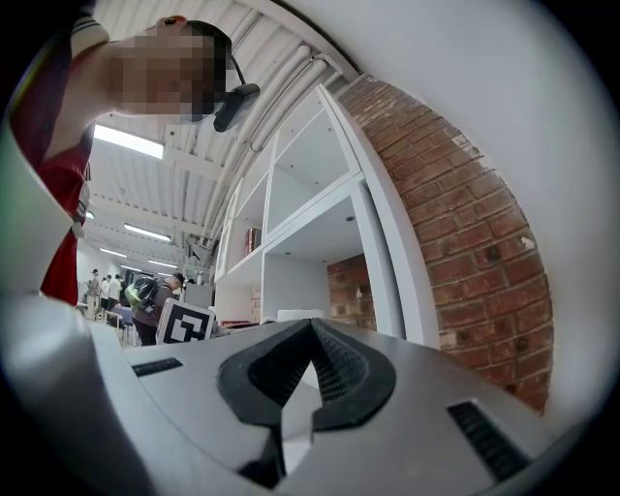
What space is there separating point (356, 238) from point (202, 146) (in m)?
2.226

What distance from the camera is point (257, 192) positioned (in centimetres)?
60.5

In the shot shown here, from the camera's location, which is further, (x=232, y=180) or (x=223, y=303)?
(x=232, y=180)

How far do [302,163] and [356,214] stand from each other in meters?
0.425

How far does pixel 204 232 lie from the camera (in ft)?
8.146

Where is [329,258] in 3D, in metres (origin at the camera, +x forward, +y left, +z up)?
(0.421, -0.053, -0.036)

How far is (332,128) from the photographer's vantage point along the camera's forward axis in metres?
0.374

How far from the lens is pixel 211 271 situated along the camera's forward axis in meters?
2.928

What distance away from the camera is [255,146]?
1220 mm

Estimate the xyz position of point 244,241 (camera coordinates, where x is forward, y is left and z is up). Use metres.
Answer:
(0.751, 0.362, 0.021)

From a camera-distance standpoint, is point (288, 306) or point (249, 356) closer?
point (249, 356)

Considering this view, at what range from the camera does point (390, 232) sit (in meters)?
0.141

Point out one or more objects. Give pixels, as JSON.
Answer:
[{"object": "brick wall", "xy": [455, 213]}]

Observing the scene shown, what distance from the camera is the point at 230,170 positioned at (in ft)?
4.709

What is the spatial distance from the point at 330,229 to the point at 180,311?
0.885 feet

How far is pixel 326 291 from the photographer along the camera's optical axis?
457 millimetres

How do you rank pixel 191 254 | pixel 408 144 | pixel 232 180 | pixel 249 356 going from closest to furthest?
pixel 249 356 → pixel 408 144 → pixel 232 180 → pixel 191 254

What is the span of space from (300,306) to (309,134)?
51.2 cm
